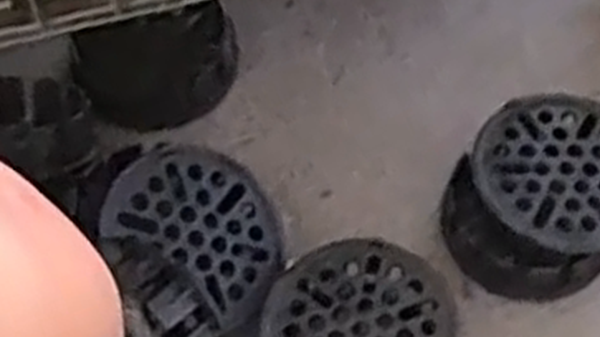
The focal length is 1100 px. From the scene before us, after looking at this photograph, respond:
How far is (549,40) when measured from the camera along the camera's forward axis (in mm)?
907

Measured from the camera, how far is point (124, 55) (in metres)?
0.92

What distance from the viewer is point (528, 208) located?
77.9 cm

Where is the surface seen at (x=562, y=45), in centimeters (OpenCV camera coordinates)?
(21.7, -10.2, 90.3)

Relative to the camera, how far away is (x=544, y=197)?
2.577 ft

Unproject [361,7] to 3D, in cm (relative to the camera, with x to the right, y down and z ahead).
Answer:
(5.2, -13.6, 93.4)

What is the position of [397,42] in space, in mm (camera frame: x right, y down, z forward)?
(82, -105, 923)

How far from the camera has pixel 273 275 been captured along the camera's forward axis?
0.80 metres

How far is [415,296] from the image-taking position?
0.76 m

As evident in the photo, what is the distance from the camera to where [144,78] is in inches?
35.66

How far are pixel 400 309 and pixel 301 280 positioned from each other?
2.86 inches

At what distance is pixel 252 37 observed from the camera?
3.132 ft

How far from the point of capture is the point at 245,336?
771mm

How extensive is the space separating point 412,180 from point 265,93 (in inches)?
5.56
